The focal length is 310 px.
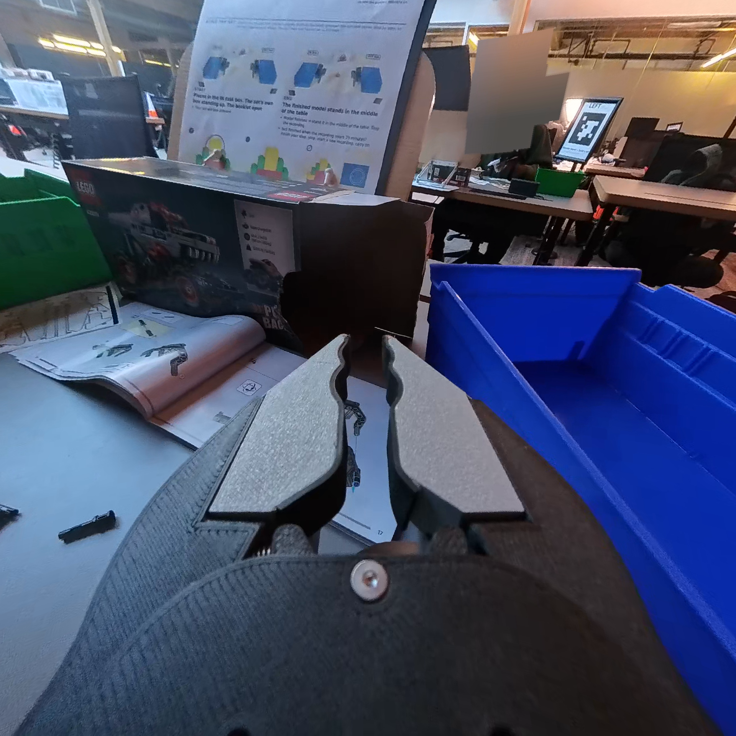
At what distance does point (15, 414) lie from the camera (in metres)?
0.23

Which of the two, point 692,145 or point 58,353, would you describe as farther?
point 692,145

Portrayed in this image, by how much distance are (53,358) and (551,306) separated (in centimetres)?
47.1

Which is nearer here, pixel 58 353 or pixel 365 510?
pixel 365 510

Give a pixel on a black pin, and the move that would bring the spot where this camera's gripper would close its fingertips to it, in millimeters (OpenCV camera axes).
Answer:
(87, 525), offset (-158, 103, 22)

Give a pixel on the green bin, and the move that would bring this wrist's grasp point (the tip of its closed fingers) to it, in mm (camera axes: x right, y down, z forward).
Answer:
[43,247], offset (-360, -120, 191)

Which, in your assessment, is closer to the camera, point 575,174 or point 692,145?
point 575,174

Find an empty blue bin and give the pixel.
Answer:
(597, 398)

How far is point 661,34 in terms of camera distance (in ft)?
13.68

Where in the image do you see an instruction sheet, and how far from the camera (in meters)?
(298,91), 0.358 meters

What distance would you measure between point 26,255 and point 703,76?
656.4 centimetres

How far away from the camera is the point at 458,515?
0.209ft

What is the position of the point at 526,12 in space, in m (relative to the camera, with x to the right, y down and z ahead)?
(2.177, -4.884, 4.241)

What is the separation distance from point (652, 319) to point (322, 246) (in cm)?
30.0

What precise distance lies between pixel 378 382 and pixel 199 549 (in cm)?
24.2

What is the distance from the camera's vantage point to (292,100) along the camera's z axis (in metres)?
0.36

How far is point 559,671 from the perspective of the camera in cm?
4.1

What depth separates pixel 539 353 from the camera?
33.1 cm

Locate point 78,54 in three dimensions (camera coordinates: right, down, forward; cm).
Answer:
(-395.4, -428.4, 422.2)

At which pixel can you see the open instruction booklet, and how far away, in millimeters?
[179, 366], 246 millimeters

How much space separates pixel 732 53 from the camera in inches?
153.32

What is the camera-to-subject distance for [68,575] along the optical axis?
159mm
